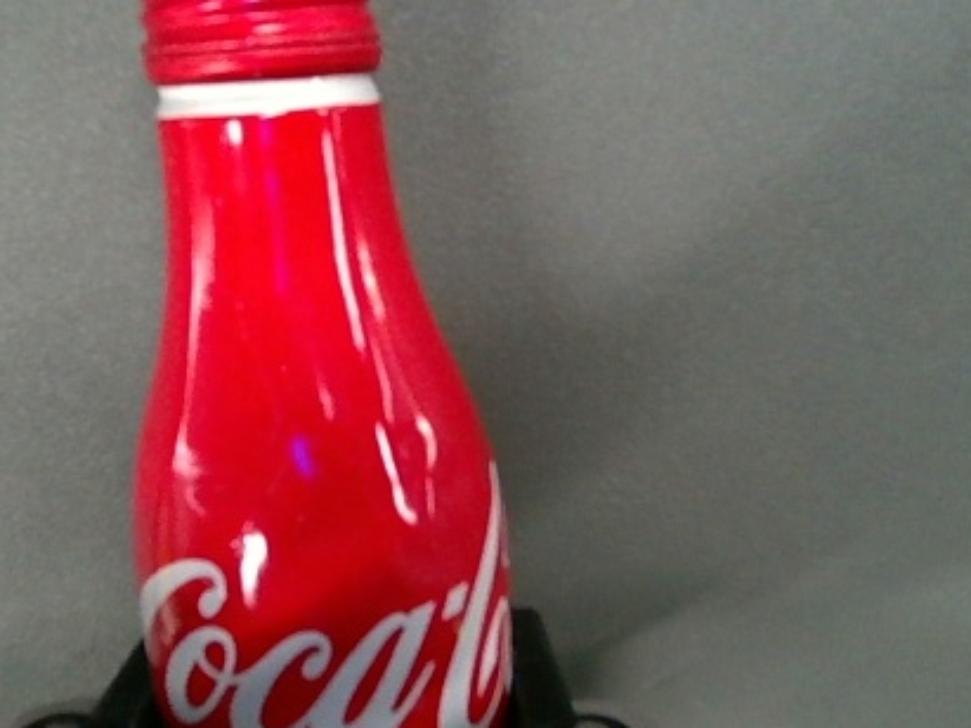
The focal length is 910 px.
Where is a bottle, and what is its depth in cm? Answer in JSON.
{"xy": [320, 525], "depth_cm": 9.6}
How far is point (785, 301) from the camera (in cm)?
14.8
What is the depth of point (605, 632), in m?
0.16
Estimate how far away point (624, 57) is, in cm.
13.7
